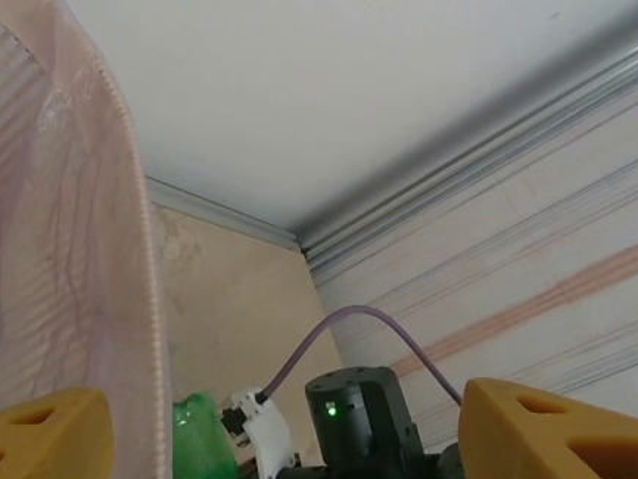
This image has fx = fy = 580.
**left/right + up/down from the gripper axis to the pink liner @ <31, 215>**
Left by 0.092 metres; down by 0.027 metres

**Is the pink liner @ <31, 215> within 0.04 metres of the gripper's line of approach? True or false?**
False

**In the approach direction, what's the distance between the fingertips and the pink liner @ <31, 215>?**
About 0.117 metres

